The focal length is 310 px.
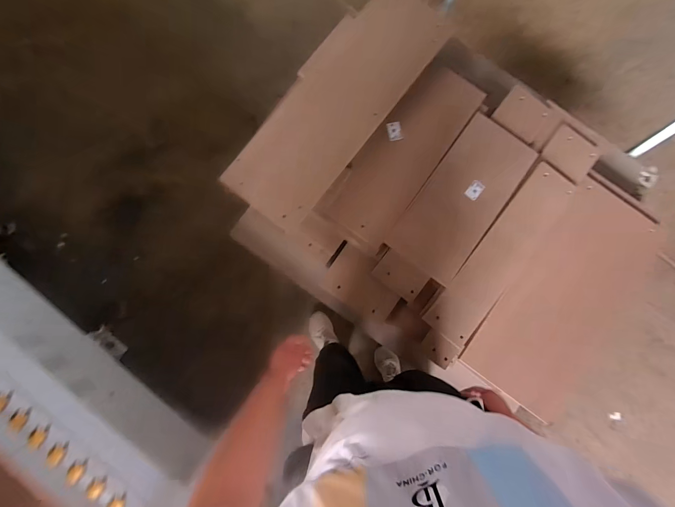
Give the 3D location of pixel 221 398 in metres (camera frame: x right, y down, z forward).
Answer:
(-0.519, 0.653, 1.379)

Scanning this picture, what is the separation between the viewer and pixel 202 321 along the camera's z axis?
4.676ft

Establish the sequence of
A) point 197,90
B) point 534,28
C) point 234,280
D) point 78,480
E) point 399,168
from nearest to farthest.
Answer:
point 78,480 → point 399,168 → point 234,280 → point 197,90 → point 534,28

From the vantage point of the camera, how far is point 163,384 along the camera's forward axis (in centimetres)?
140.0

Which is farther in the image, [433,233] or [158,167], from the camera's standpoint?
[158,167]

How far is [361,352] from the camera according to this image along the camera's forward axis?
148.3 centimetres

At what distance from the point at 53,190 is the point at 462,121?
188.1 cm

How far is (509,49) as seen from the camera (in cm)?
162.9

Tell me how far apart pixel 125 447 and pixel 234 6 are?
6.127 ft

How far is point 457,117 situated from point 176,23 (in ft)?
4.905

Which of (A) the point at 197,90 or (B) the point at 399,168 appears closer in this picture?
(B) the point at 399,168

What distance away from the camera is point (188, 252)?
1581mm

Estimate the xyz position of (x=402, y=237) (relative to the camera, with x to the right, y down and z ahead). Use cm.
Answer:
(24.9, -6.2, 118.5)

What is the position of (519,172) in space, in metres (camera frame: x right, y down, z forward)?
(0.567, -0.254, 0.957)

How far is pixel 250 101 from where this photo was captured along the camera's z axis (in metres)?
1.573

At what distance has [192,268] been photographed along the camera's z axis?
5.118 ft

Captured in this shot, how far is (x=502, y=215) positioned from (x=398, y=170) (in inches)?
15.49

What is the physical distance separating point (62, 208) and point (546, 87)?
2548 millimetres

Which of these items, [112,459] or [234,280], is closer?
[112,459]

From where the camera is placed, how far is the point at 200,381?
1.403 meters

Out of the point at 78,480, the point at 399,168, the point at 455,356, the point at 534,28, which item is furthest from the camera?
the point at 534,28

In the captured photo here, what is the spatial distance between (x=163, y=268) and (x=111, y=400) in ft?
2.016

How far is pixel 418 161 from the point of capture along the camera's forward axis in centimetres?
109.2
